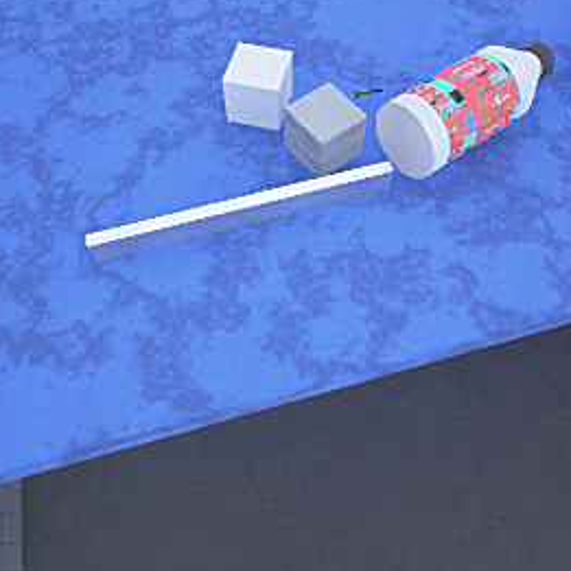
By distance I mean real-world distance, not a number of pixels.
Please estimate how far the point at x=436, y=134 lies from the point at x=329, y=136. Around 7 cm
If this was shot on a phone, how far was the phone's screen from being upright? Around 64°
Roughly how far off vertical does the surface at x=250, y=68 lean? Around 90°
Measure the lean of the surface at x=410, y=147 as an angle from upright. Around 0°
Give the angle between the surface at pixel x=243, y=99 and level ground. Around 90°
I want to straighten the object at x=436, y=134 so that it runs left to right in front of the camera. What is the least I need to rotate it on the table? Around 36°
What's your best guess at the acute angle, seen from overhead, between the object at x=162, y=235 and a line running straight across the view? Around 17°
